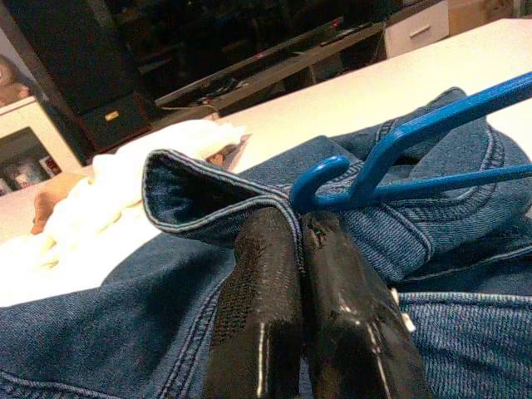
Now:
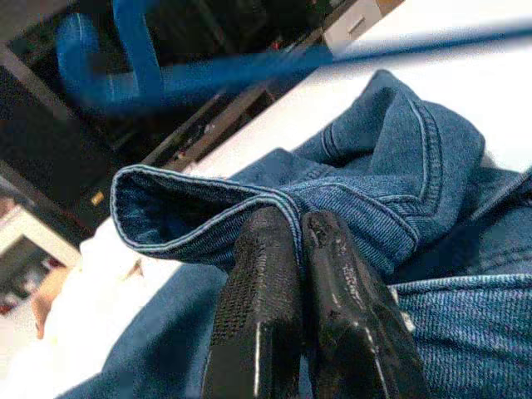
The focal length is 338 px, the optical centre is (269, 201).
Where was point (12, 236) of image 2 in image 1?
[17, 124]
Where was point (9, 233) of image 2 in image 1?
[15, 120]
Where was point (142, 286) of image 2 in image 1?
hidden
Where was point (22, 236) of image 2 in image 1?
[28, 128]
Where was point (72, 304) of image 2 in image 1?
[77, 214]
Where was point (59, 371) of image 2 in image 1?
[51, 273]
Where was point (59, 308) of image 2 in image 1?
[63, 213]
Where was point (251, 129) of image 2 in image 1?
[292, 100]
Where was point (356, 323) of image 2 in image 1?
on the gripper
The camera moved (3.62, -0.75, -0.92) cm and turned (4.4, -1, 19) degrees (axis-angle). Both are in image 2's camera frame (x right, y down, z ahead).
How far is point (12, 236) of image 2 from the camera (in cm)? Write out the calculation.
In image 1: (17, 124)
Lens distortion: small
Corrected for the turn = (17, 124) rotated by (-4.4, 1, -19) degrees = (20, 234)
Shift in x = 20 − 12 = 8 px, too small to triangulate
Estimated depth ≈ 111.2 cm
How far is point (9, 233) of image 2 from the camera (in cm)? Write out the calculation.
In image 1: (15, 120)
Lens distortion: small
Corrected for the turn = (15, 120) rotated by (-4.4, 1, -19) degrees = (17, 231)
Shift in x = 17 − 9 = 8 px, too small to triangulate
Estimated depth ≈ 110.6 cm
